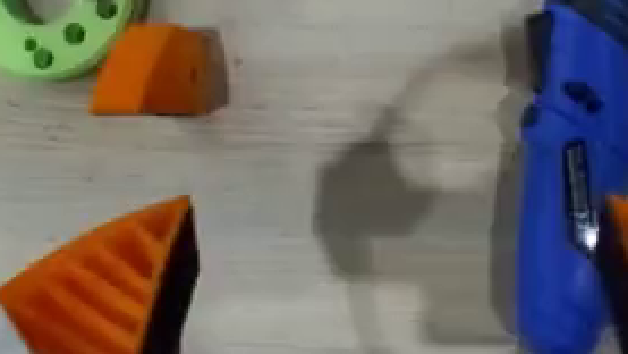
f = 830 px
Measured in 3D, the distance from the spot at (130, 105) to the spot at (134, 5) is nine centimetres.
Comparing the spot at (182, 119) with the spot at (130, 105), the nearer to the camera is the spot at (130, 105).
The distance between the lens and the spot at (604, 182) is thirty-four centimetres.
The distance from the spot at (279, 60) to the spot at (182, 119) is six centimetres.
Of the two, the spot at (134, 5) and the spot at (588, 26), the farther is the spot at (134, 5).
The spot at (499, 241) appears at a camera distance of thirty-nine centimetres.
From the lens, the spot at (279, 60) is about forty centimetres away.
